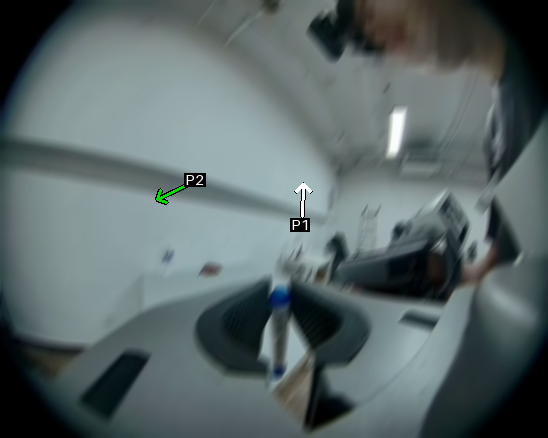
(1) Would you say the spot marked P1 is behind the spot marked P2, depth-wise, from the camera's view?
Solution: Yes.
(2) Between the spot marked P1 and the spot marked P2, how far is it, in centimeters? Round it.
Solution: 168 cm.
